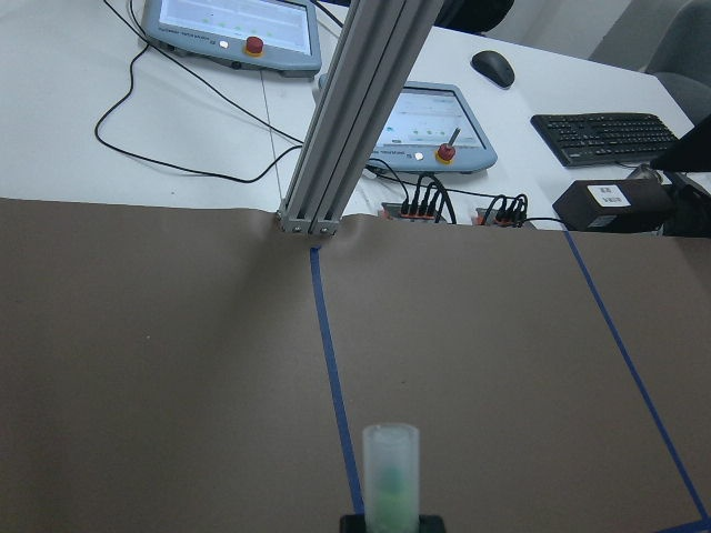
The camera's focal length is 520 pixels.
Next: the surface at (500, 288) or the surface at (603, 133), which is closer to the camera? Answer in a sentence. The surface at (500, 288) is in front.
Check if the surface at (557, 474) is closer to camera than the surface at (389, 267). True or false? true
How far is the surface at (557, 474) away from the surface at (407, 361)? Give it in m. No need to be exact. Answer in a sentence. I get 0.19 m.
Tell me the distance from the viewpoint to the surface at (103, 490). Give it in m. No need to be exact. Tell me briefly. About 0.39 m from the camera.
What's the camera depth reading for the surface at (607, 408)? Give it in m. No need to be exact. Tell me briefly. About 0.60 m from the camera.
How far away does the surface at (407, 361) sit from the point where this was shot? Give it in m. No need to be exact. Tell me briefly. 0.55 m, roughly.
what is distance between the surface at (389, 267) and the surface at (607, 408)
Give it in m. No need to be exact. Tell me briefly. Looks like 0.30 m.
